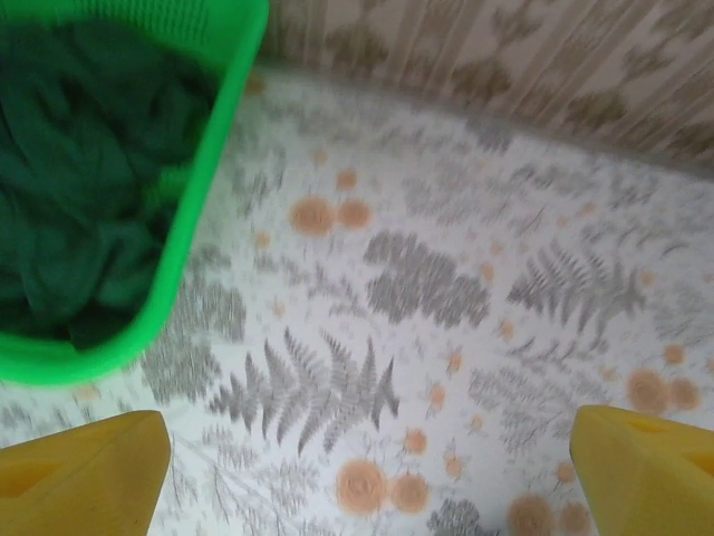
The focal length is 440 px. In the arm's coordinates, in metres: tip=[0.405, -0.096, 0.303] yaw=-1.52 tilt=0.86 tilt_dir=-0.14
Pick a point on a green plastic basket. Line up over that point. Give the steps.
Green plastic basket: at (219, 32)
Going straight down, the gripper lands at: (296, 441)
Error right in the image ≈ -0.090 m
Error up in the image ≈ 0.346 m
Image right, in the arm's axes = (cos(yaw), sin(yaw)) = (cos(-1.52), sin(-1.52)) = (0.051, -0.999)
Image up, in the arm's axes = (-sin(yaw), cos(yaw)) = (0.999, 0.051)
Move = error right × image right + error up × image up = -0.090 × (0.051, -0.999) + 0.346 × (0.999, 0.051) = (0.341, 0.108) m
New position = tip + move = (0.405, -0.096) + (0.341, 0.108) = (0.746, 0.012) m
Distance to move = √(0.341² + 0.108²) = 0.358 m
Lined up to begin with (within 0.02 m)? 0.358 ≥ 0.02, so no
